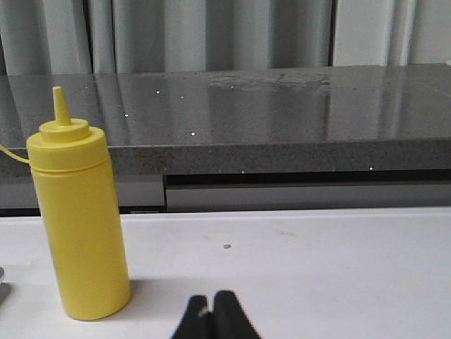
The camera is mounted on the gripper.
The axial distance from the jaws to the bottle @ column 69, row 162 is 9 inches.
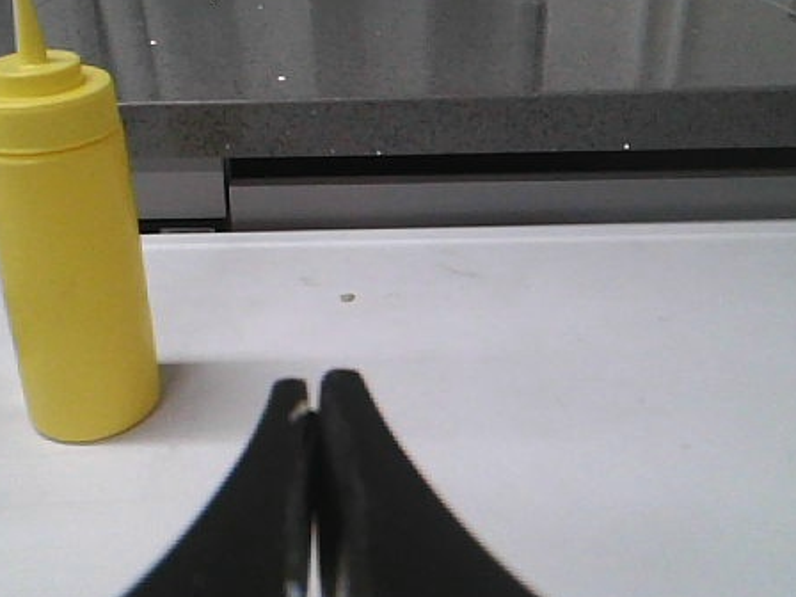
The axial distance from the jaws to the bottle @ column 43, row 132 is 9 inches.
